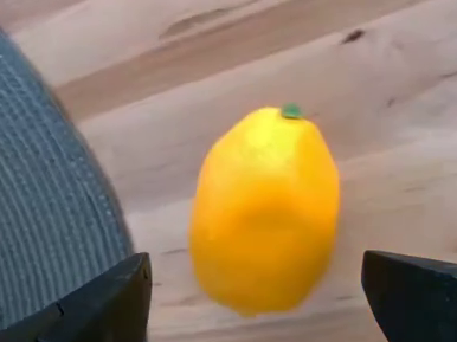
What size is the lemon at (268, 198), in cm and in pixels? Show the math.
Actual size ≈ 6.3 cm
Edges: (245, 315), (286, 112)
Size in the image = √((286 - 245)² + (315 - 112)²) = 207 px
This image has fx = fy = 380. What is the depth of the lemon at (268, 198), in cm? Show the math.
Distance from the camera = focal length · actual size / size in the image = 380 · 6.3 / 207 = 11.6 cm
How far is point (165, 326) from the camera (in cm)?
18.1
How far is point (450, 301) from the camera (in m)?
0.071
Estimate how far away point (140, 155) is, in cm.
16.4
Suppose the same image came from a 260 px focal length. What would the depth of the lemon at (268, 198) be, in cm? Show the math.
Distance from the camera = focal length · actual size / size in the image = 260 · 6.3 / 207 = 7.9 cm
